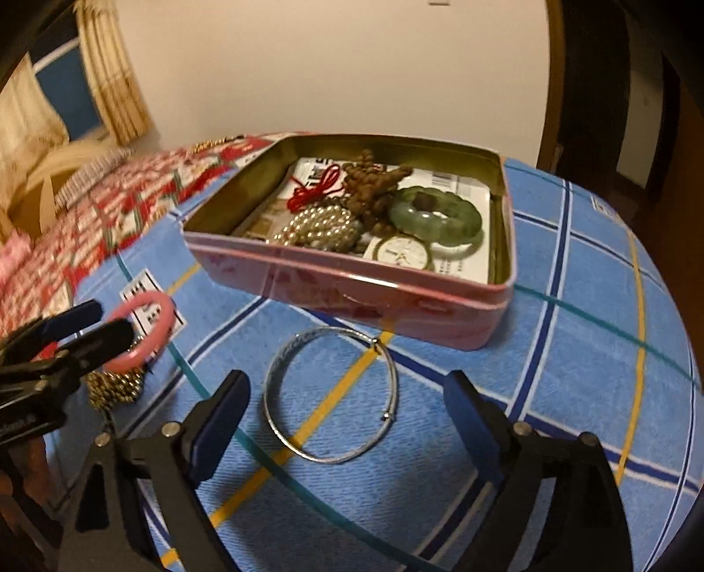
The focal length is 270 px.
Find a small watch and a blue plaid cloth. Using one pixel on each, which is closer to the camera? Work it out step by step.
Small watch: pixel (404, 251), depth ≈ 15.6 cm
Blue plaid cloth: pixel (407, 505), depth ≈ 8.3 cm
Comparison: 8.3 < 15.6
Closer: blue plaid cloth
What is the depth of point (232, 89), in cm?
124.5
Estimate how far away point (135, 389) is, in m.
0.130
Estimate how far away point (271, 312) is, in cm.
16.0
